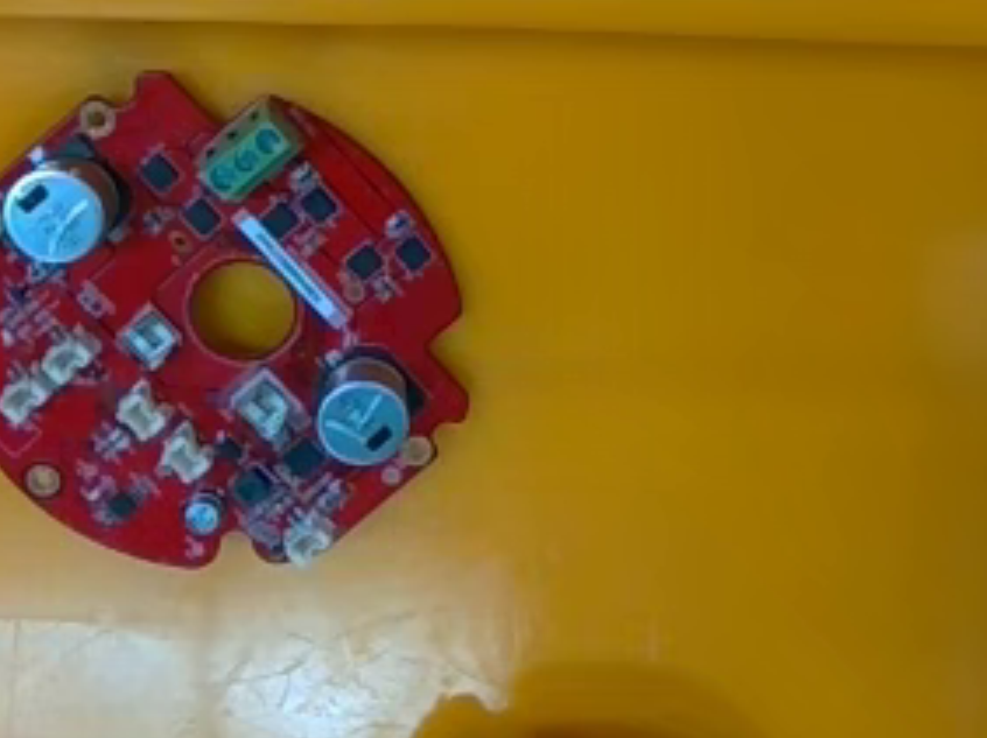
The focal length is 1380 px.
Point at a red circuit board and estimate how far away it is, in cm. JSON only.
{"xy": [362, 243], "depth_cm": 25.6}
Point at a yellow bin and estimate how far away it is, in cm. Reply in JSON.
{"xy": [936, 260], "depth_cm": 26.6}
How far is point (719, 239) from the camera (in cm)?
26.3
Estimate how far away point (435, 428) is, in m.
0.268
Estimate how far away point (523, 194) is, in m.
0.258
